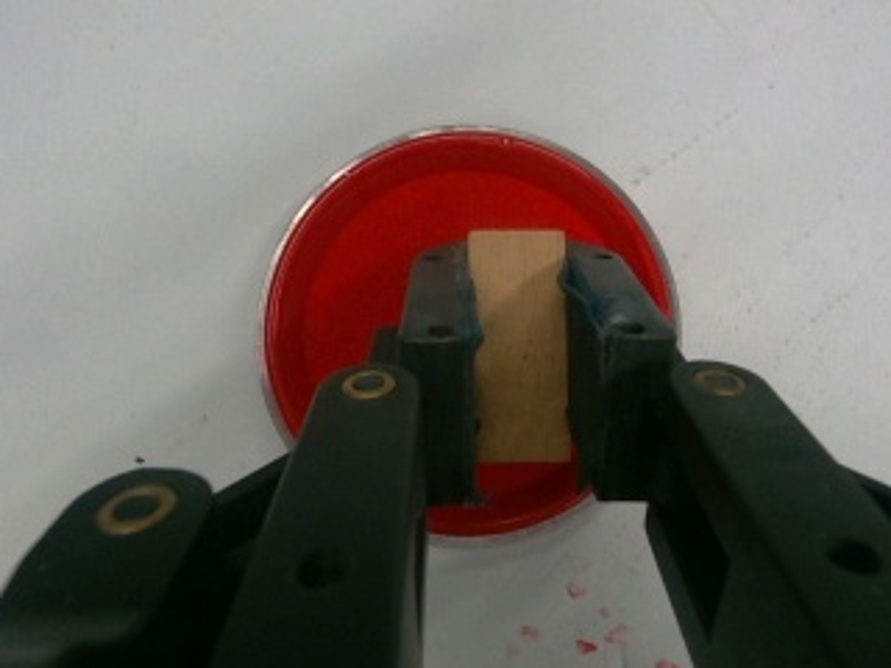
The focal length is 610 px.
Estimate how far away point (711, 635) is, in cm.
6.8
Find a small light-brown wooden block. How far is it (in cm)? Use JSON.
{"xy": [516, 257], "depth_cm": 10.2}
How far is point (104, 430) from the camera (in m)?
0.127
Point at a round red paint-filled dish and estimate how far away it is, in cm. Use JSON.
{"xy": [449, 182], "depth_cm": 11.9}
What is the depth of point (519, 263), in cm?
10.2
